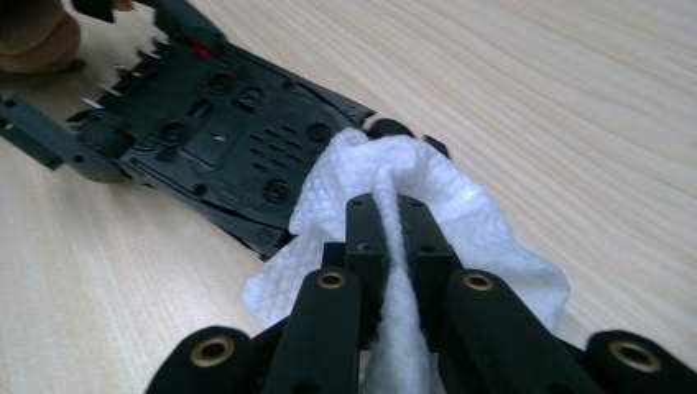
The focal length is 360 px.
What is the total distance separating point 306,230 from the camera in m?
0.100

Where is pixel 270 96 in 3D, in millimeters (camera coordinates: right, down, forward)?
(-30, -39, 139)

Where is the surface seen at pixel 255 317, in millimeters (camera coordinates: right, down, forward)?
(-27, 36, 106)

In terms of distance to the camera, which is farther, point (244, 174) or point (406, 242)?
point (244, 174)

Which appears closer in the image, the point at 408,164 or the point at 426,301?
the point at 426,301

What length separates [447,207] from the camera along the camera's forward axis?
108mm

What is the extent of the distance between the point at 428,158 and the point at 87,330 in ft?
0.441

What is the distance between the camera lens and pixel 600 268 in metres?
0.128

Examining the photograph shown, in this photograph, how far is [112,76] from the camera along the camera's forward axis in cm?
21.2

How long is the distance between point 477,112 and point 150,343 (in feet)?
0.557

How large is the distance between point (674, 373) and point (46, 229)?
8.07 inches

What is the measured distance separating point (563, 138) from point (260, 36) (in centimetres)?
18.1

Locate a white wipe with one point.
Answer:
(428, 197)

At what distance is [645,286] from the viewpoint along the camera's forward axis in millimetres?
124

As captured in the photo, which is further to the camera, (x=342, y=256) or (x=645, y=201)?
(x=645, y=201)

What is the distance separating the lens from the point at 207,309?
0.130m

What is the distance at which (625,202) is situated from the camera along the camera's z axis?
0.467ft

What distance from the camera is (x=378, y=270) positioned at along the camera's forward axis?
2.86 inches
